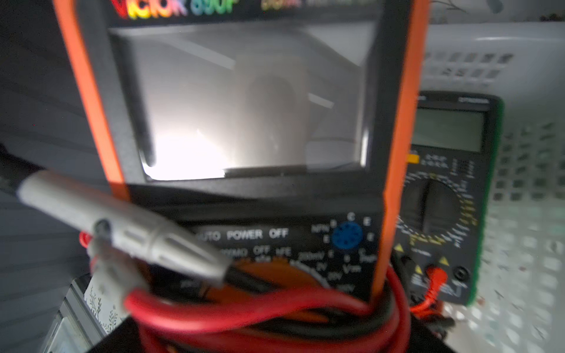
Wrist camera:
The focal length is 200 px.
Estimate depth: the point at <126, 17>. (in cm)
Roughly 5 centimeters
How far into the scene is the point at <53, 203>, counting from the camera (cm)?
Roughly 6 centimeters
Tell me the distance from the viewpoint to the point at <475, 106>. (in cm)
Roughly 17 centimeters
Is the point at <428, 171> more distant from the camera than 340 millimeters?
No
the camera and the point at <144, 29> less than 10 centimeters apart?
Yes
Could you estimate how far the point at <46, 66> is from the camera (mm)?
Roughly 279 millimeters
